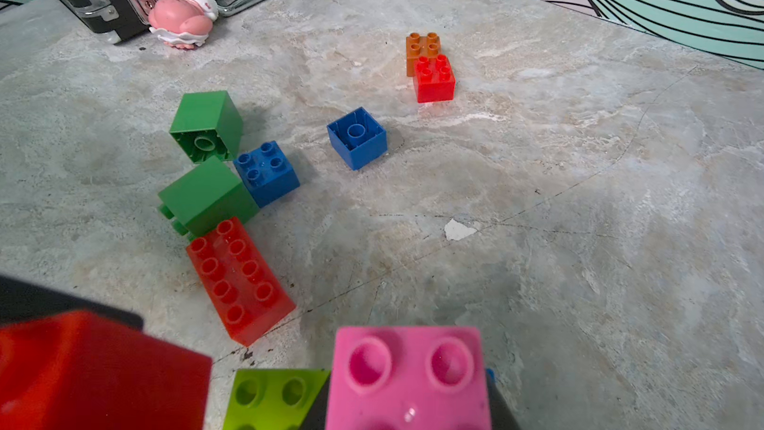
Prompt: I want to know how far the pink brick near column 405, row 407 is from the long red brick near column 239, row 280.
Response: ~147 millimeters

Prompt: So how far away from us is the long red brick near column 239, row 280 in this picture?
Response: ~178 millimeters

Prompt: how long the long red brick near column 239, row 280 is?
Response: ~69 millimeters

